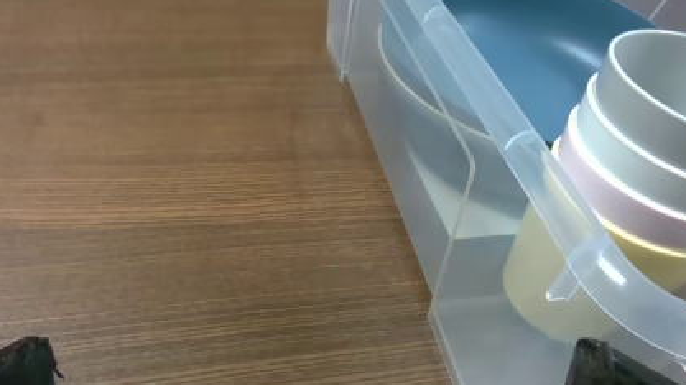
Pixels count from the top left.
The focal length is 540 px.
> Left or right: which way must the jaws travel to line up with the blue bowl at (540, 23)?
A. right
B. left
A
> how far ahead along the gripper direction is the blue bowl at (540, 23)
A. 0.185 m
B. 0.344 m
B
